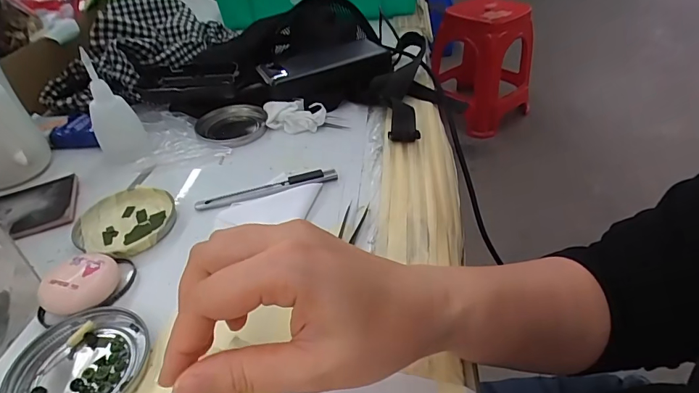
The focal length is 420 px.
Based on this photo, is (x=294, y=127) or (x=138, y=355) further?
(x=294, y=127)

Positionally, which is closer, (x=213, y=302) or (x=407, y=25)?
(x=213, y=302)

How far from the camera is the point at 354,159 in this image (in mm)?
415

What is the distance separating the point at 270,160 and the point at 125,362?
8.76 inches

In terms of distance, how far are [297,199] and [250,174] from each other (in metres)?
0.07

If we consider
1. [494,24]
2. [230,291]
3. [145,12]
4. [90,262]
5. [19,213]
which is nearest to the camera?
[230,291]

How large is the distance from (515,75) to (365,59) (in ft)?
5.47

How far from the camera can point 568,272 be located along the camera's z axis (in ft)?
0.95

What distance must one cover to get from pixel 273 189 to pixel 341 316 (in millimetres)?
218

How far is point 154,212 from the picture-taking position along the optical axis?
37.4 centimetres

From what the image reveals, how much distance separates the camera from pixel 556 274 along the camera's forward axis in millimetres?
287

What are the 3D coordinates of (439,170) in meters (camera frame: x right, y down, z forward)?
(0.086, -0.025, 0.400)

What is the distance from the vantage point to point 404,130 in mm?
414

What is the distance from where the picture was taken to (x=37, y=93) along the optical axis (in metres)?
0.51

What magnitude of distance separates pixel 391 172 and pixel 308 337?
0.741 feet

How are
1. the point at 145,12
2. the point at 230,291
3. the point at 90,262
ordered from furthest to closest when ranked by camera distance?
the point at 145,12 > the point at 90,262 > the point at 230,291

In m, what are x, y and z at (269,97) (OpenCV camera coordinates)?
(-0.090, -0.112, 0.476)

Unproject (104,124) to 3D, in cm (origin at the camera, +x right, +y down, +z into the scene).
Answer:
(-24.3, -7.1, 41.8)

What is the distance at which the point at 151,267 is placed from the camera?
32.6cm

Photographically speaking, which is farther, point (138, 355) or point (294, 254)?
point (138, 355)

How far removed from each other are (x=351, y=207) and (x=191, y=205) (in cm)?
14.2

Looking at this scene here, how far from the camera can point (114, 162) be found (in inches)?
17.22

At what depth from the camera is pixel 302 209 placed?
361mm
